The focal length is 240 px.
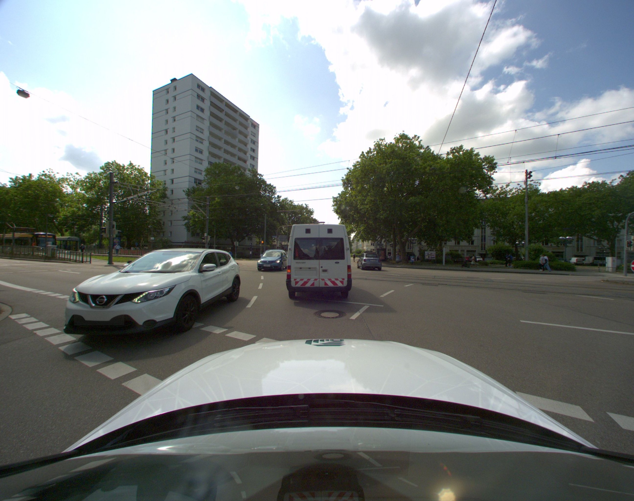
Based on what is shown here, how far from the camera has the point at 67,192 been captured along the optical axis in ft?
197

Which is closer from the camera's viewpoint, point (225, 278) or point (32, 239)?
point (225, 278)

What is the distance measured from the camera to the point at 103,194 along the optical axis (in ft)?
173

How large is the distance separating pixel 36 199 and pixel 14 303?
2807 inches

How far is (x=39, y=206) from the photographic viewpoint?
52.4m

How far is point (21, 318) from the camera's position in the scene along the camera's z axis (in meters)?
5.20

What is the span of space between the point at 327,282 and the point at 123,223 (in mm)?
64572

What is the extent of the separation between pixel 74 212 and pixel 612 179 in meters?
107

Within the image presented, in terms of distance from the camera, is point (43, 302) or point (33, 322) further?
point (43, 302)

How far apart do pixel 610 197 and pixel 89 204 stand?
105 metres

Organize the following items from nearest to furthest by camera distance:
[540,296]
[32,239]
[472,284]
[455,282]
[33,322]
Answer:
[33,322]
[540,296]
[472,284]
[455,282]
[32,239]

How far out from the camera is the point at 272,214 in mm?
55738

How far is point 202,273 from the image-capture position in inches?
205

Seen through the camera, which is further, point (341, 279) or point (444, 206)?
point (444, 206)

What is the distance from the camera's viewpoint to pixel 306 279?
270 inches

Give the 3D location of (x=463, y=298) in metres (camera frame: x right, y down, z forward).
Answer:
(4.56, 1.58, 7.63)

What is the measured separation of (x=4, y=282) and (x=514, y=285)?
76.7ft

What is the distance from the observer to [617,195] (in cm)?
4372

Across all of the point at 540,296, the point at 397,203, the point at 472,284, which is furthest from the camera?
the point at 397,203

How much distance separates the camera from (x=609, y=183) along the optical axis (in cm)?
4408

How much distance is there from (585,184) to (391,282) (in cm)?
6266

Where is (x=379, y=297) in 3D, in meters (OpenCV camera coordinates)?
(1.90, 1.54, 7.67)

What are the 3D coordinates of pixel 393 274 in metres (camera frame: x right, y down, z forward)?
(4.80, 1.66, 15.77)
